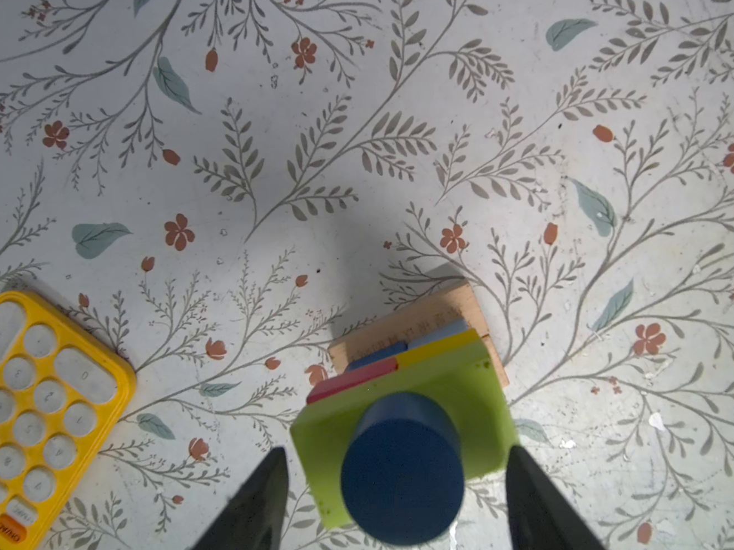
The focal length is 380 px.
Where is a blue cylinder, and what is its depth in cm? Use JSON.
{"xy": [400, 475], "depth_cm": 9.0}
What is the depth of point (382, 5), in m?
0.183
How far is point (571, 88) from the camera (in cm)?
18.0
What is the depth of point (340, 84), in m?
0.187
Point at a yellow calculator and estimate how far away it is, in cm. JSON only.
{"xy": [29, 399], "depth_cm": 19.6}
